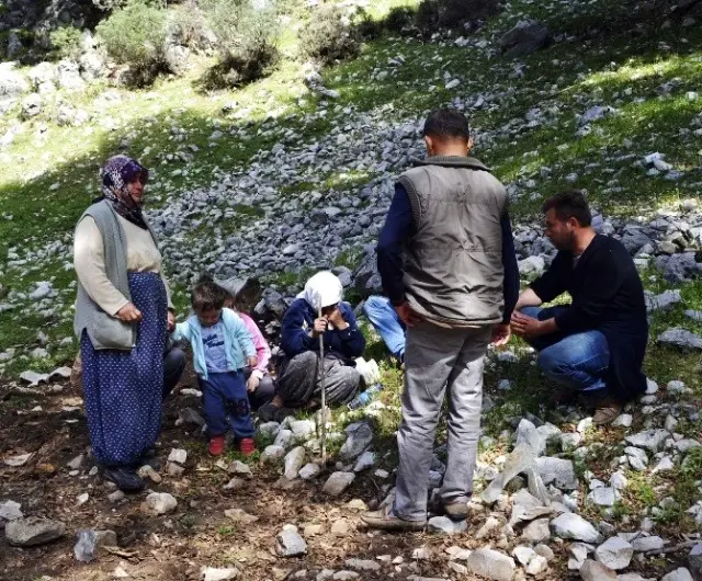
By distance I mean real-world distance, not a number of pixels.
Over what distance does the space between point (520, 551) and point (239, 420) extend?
2777 millimetres

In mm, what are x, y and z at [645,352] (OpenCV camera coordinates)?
(2411, 507, 5691)

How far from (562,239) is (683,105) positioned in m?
6.53

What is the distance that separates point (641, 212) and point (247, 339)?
5.07 m

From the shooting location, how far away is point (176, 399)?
739 centimetres

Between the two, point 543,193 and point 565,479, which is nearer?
point 565,479

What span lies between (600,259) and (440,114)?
5.69ft

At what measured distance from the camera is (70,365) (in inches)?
338

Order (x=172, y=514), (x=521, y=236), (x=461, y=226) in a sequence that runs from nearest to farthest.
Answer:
(x=461, y=226) < (x=172, y=514) < (x=521, y=236)

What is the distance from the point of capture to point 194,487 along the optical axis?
566cm

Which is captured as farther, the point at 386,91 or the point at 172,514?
the point at 386,91

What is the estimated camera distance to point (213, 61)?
18.5 metres

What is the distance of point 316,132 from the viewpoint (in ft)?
48.2

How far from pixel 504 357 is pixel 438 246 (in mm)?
2609

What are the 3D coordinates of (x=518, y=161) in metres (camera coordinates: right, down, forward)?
(2.57, -1.98, 10.70)

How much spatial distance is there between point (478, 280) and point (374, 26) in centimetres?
1551

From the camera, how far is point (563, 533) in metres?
4.29

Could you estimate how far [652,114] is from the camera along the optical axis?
10.5m

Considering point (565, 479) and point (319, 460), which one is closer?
point (565, 479)

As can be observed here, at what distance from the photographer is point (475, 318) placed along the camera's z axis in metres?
4.23

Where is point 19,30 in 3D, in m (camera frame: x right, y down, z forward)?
(-10.74, -8.43, 22.50)

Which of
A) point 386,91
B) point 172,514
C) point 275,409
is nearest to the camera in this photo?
point 172,514

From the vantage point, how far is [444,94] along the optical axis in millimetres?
14461
